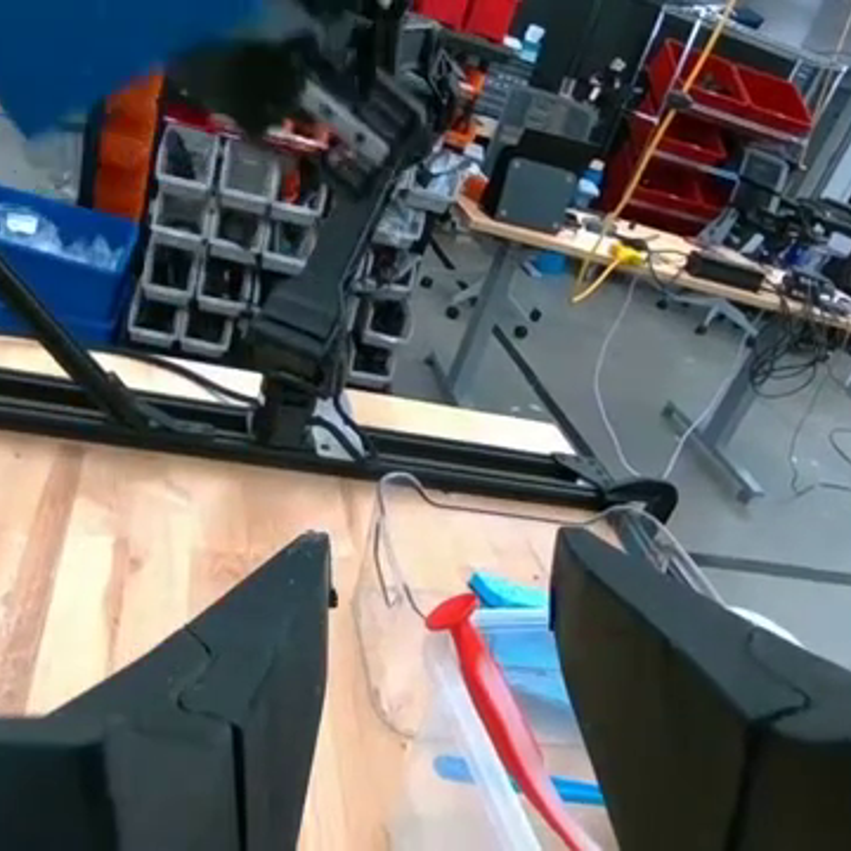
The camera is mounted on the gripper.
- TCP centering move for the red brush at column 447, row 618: 3 centimeters right, 17 centimeters down.
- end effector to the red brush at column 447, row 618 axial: 23 centimeters.
